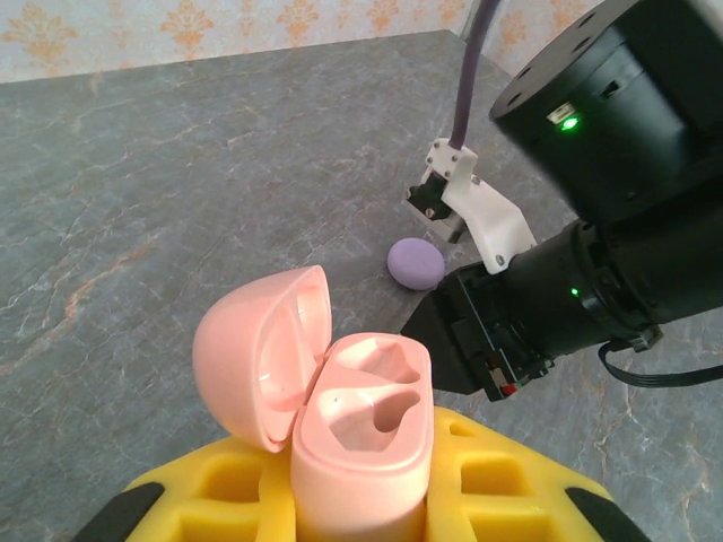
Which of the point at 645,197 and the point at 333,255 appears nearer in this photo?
the point at 645,197

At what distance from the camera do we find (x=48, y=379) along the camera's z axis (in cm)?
27.0

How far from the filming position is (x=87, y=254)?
330mm

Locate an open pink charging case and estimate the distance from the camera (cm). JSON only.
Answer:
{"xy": [362, 424], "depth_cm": 7.2}

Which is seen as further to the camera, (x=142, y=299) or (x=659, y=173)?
(x=142, y=299)

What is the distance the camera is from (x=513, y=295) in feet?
0.721

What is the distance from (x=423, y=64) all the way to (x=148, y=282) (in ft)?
1.654

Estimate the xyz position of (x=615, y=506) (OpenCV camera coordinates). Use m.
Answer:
(0.033, 0.030, 0.057)

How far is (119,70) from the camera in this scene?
0.476m

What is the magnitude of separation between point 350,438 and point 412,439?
12 millimetres

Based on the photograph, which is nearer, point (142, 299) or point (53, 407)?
point (53, 407)

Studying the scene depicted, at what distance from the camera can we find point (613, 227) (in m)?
0.187

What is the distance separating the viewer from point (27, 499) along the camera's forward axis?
233 millimetres

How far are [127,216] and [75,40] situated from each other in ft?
0.738

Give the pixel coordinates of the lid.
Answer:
(262, 356)

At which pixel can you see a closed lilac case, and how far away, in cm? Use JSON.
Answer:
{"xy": [416, 263], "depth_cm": 37.2}

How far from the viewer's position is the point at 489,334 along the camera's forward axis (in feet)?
0.696

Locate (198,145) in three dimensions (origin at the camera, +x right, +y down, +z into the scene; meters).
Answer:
(-0.153, -0.123, 0.430)

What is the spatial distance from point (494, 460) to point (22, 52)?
54.8cm

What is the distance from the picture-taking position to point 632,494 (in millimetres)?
308
